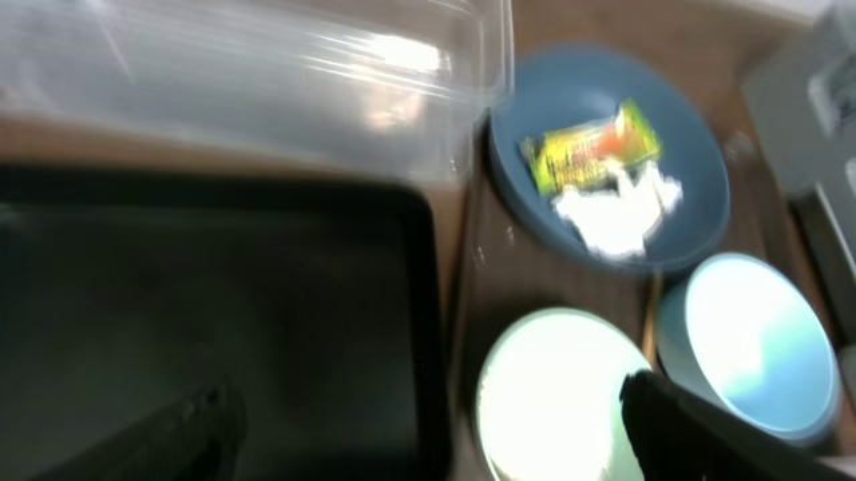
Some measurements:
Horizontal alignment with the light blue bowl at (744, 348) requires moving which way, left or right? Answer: That's right.
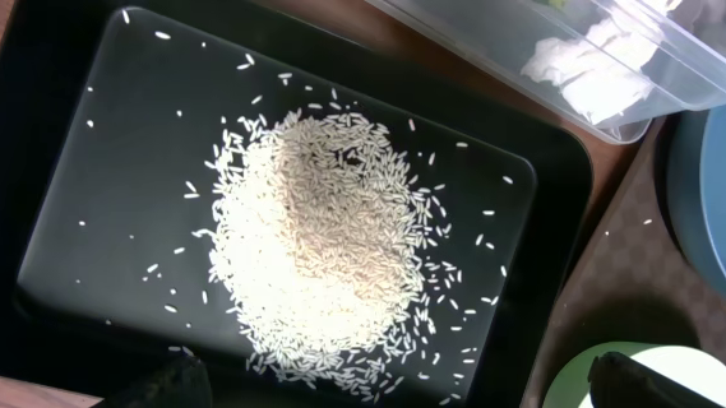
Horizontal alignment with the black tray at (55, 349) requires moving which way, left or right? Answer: That's left.
